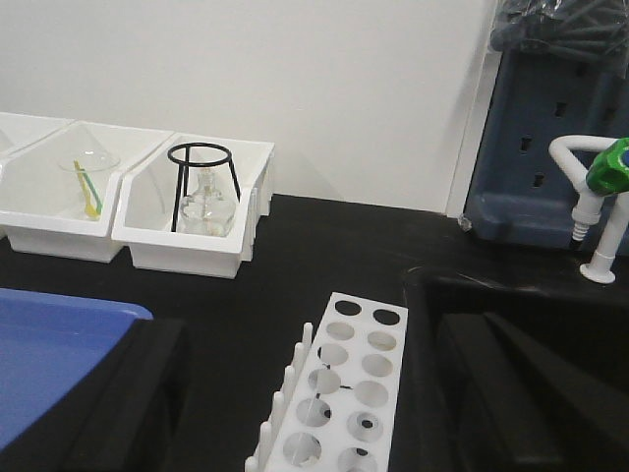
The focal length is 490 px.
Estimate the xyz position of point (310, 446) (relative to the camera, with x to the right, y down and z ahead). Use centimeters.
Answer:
(-0.2, 13.7, 29.7)

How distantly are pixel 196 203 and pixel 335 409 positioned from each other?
0.397m

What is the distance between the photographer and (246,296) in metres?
0.577

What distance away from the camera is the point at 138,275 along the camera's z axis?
0.598 meters

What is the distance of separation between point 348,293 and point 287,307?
0.267 feet

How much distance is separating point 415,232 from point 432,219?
0.062 meters

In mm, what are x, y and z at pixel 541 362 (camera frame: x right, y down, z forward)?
(41, 26, 89)

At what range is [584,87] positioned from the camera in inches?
27.02

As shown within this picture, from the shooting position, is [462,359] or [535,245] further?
[535,245]

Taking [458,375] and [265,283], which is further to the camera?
[265,283]

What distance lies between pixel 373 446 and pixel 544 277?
1.501ft

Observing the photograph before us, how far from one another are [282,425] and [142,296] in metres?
0.312

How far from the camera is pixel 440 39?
2.306ft

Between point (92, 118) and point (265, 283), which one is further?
point (92, 118)

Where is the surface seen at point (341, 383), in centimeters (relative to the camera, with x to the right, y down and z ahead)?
(1.9, 11.4, 34.1)

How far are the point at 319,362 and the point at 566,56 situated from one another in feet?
1.711

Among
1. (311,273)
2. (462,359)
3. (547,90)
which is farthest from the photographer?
(547,90)

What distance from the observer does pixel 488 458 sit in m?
0.079

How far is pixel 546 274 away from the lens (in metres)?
0.668

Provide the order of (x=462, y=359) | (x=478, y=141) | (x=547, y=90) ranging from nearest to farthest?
(x=462, y=359) < (x=547, y=90) < (x=478, y=141)

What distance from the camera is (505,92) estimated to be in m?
0.700

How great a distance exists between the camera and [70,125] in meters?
0.738

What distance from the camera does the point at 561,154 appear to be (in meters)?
0.548
